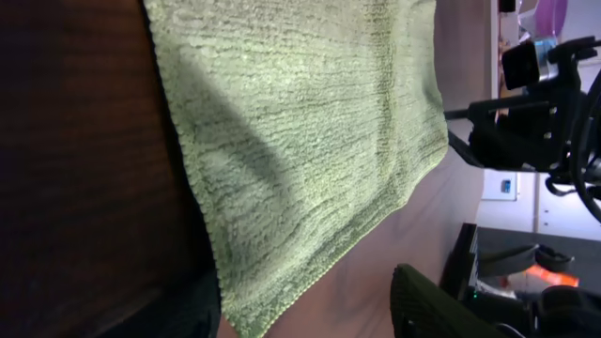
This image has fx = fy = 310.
Would you say the cloth at [300, 141] sits under 300 millimeters away from the camera? Yes or no? -> yes
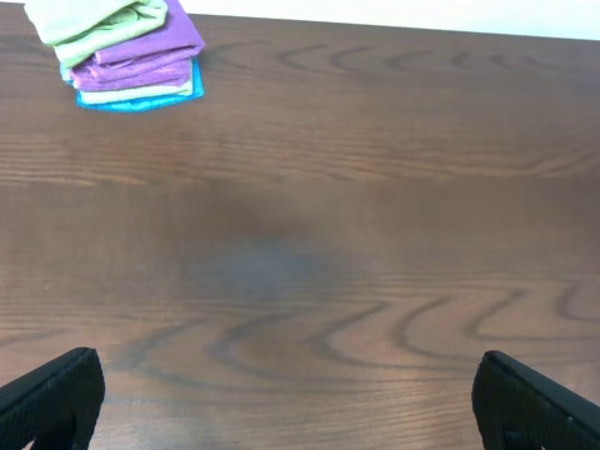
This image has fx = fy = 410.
Would you say the table at [255, 261] sits under 200 millimeters away from the camera? Yes or no? -> no
